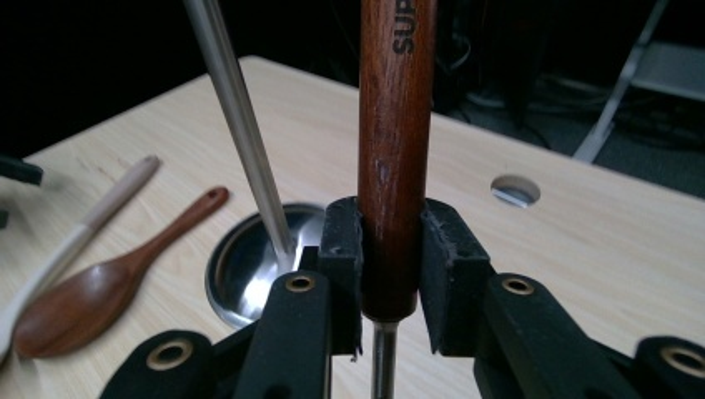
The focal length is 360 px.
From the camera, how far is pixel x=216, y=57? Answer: Pixel x=216, y=57 has a depth from the camera of 0.201 metres.
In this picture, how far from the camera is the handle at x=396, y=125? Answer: In this image, the depth of the handle at x=396, y=125 is roughly 0.081 metres.
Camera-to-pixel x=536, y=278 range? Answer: In camera coordinates, pixel x=536, y=278 has a depth of 0.303 metres.
